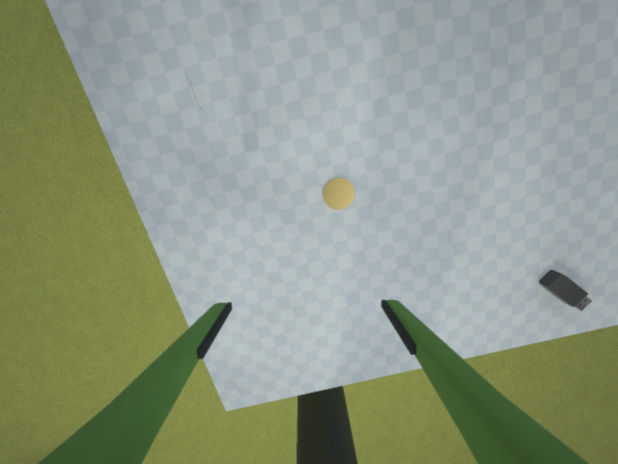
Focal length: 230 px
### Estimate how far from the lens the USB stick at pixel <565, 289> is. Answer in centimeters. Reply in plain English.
I'd estimate 19.1 centimeters.

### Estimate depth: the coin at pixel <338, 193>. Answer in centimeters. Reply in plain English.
It's about 17.3 centimeters away.

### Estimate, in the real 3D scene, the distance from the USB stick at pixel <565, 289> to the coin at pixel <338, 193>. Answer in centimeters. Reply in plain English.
Roughly 20.6 centimeters.

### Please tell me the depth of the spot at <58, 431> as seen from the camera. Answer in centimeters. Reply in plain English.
122.8 centimeters, roughly.

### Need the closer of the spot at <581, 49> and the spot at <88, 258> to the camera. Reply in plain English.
Going with the spot at <581, 49>.

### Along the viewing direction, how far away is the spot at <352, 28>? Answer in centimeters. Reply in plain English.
Somewhere near 14.9 centimeters.

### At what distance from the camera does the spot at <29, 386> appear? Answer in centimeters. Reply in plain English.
114.9 centimeters or so.

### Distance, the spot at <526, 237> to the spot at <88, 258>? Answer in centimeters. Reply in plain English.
Somewhere around 139.2 centimeters.

